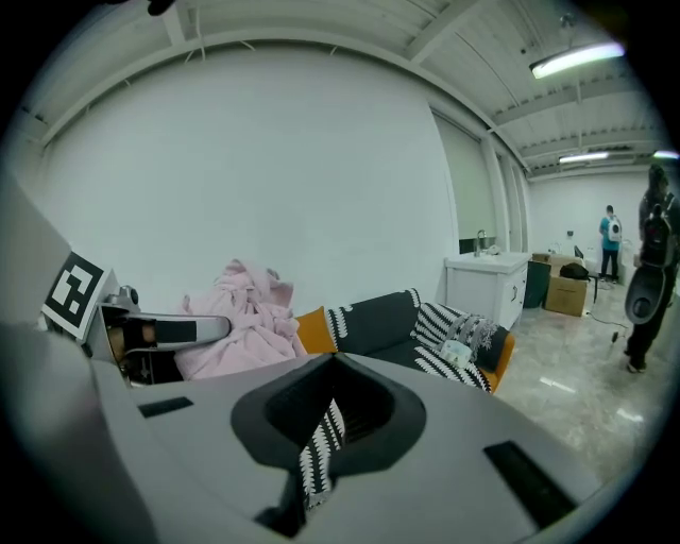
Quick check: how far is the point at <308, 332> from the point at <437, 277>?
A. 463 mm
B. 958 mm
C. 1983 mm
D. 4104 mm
B
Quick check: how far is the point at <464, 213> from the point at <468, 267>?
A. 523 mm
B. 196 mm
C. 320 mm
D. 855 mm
D
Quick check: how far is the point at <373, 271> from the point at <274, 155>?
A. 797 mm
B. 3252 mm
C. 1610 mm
A
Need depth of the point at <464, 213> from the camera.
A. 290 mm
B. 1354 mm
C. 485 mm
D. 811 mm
B
